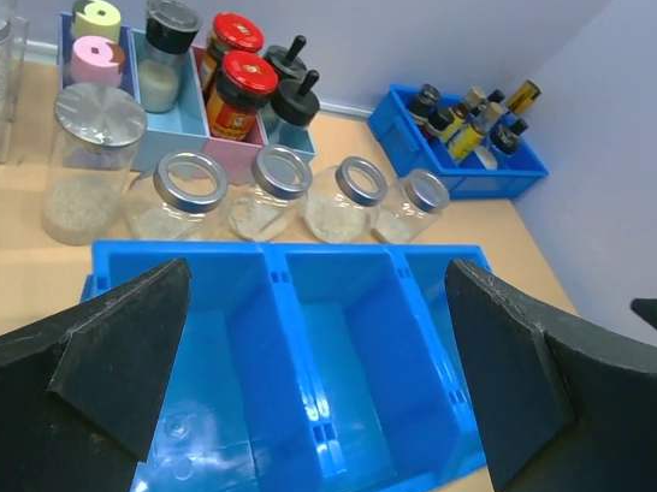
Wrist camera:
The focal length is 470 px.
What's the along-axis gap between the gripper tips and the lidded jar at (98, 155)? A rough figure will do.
About 0.19 metres, forward only.
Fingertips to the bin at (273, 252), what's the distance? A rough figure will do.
Something like 0.29 metres.
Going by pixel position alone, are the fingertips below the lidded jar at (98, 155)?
Yes.
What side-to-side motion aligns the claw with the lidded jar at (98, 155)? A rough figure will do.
About 0.18 metres to the left.
